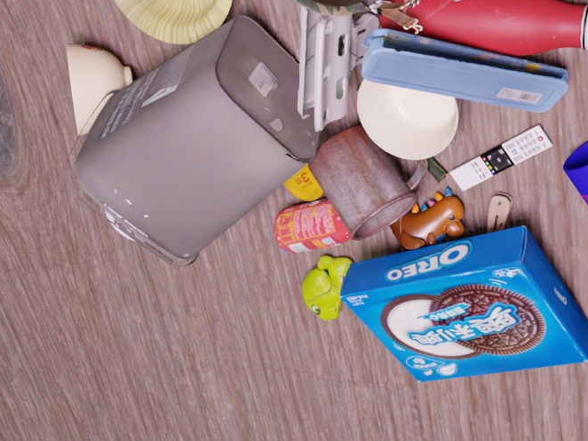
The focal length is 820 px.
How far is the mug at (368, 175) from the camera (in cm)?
93.5
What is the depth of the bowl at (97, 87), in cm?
105.2
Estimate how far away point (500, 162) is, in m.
0.91
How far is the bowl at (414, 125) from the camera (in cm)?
89.4
